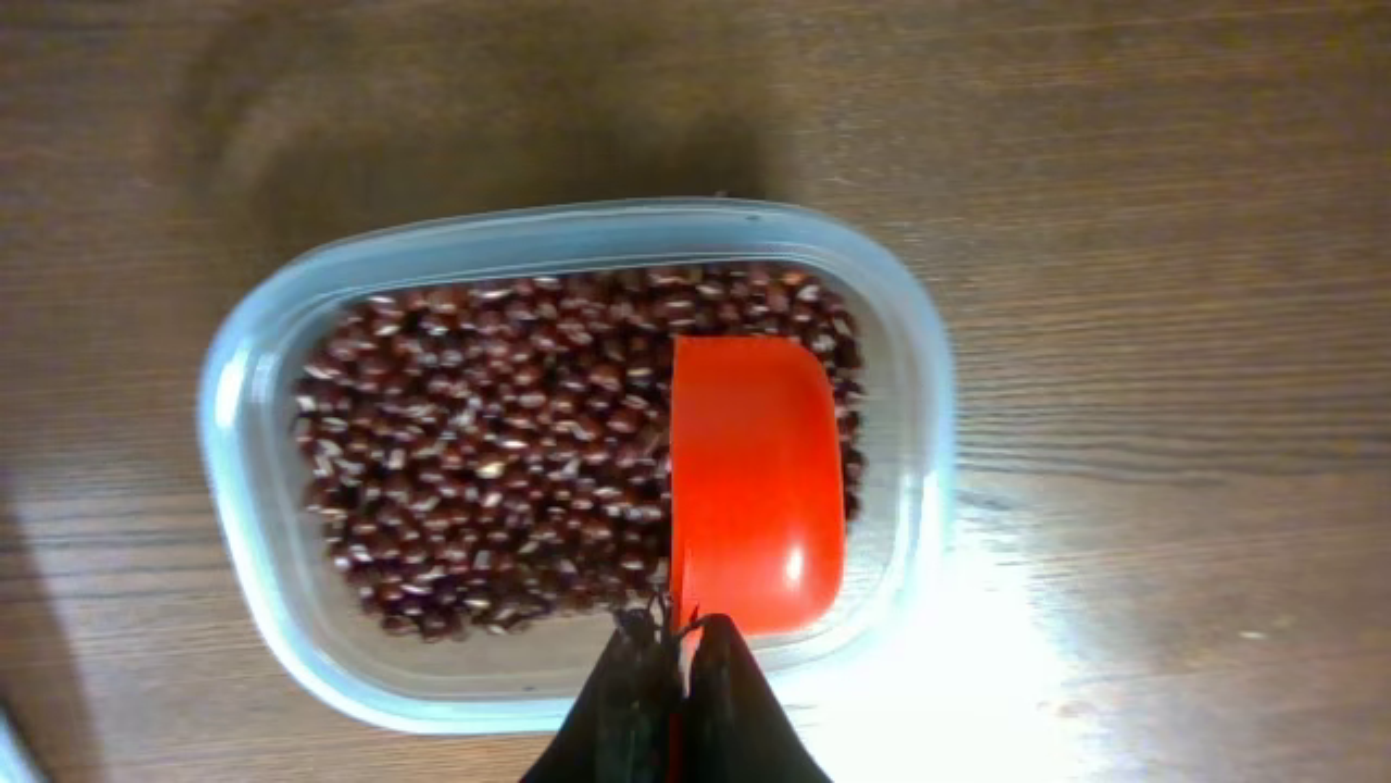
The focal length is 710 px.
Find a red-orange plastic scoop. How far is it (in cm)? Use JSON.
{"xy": [755, 446], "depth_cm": 11.7}
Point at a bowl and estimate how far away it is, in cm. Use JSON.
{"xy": [494, 684], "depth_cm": 17.2}
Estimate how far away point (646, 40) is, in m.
0.20
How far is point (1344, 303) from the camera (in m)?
0.23
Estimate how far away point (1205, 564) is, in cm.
25.3
